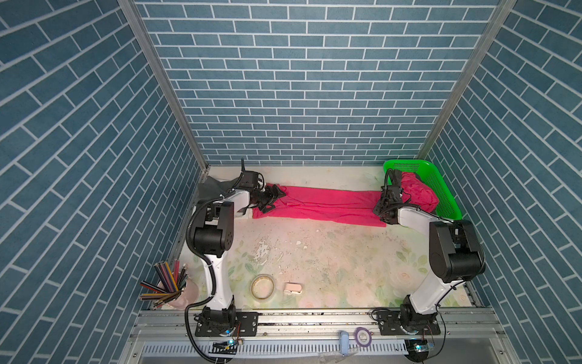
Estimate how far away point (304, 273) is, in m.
0.866
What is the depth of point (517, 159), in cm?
69.0
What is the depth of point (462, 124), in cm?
93.4
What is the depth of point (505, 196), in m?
0.729
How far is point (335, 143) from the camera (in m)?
1.161
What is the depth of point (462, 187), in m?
0.926
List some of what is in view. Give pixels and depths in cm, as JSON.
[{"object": "tape roll", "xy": [262, 286], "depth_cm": 83.5}, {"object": "pink eraser block", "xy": [290, 286], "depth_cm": 80.7}]
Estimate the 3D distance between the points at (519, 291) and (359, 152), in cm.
81.2
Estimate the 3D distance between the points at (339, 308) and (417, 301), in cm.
27.2
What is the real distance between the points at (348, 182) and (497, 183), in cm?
58.9
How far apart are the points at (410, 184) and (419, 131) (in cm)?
28.4
